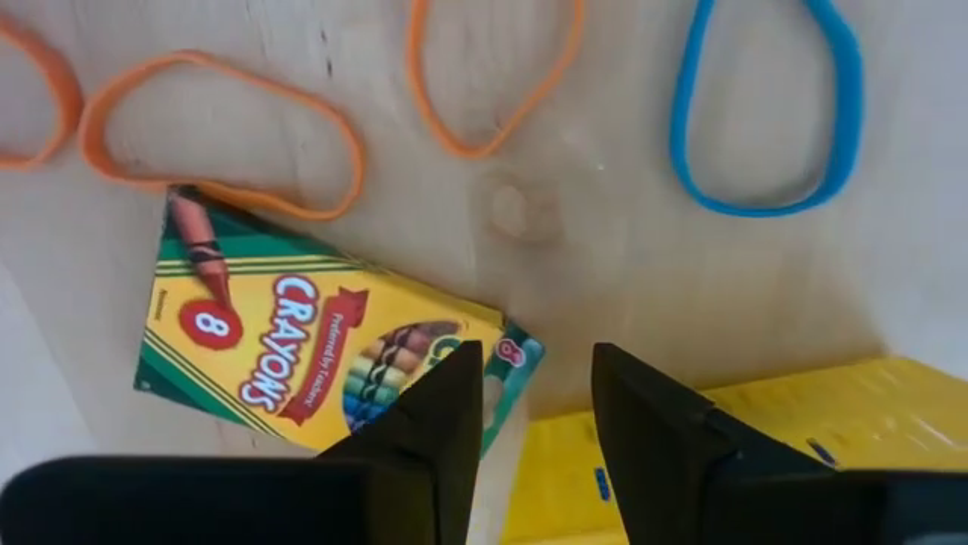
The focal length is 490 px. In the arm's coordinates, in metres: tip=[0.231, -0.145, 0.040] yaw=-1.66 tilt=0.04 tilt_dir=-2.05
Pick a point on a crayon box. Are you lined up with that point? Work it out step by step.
Crayon box: pixel (295, 341)
Where the gripper would land: (517, 290)
Error right in the picture ≈ -0.067 m
Error up in the picture ≈ -0.013 m
Picture right, in the arm's axes = (cos(yaw), sin(yaw)) = (cos(-1.66), sin(-1.66)) = (-0.089, -0.996)
Picture up, in the arm's axes = (-sin(yaw), cos(yaw)) = (0.996, -0.089)
Move = error right × picture right + error up × picture up = -0.067 × (-0.089, -0.996) + (-0.013) × (0.996, -0.089) = (-0.007, 0.068) m
Goal = tip + move = (0.231, -0.145) + (-0.007, 0.068) = (0.224, -0.077) m
Length of the move = √((-0.007)² + 0.068²) = 0.068 m
Lined up (within 0.02 m)? 0.068 ≥ 0.02, so no
